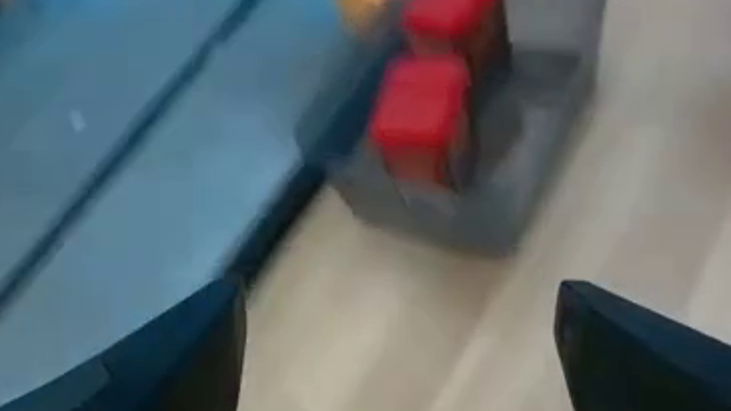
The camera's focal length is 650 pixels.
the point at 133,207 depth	172.2 cm.
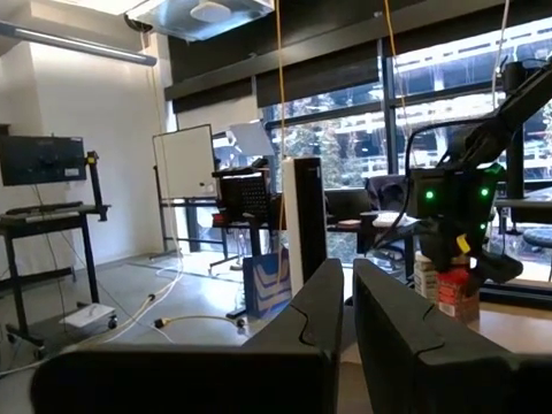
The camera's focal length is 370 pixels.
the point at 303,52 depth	391.9 cm.
